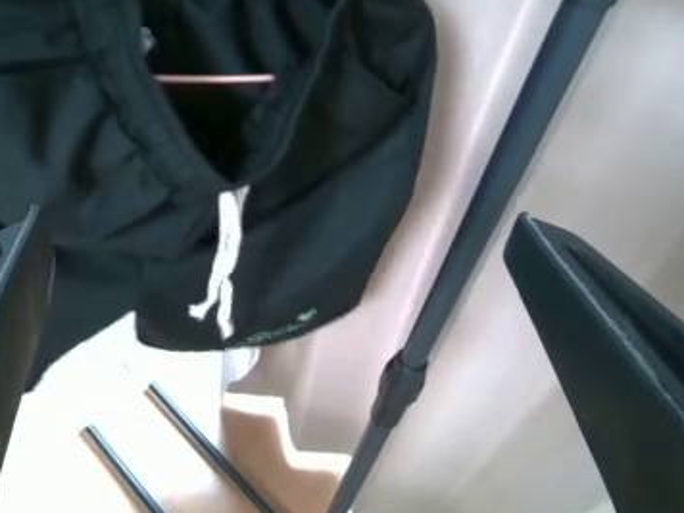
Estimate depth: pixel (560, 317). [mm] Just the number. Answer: 134
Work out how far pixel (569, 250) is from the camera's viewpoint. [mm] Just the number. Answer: 135
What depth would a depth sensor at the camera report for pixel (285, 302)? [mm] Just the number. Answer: 504
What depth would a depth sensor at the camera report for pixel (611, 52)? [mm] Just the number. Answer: 477
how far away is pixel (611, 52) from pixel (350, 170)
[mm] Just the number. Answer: 202
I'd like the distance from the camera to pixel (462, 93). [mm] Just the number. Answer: 644
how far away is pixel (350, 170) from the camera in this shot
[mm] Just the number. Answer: 458
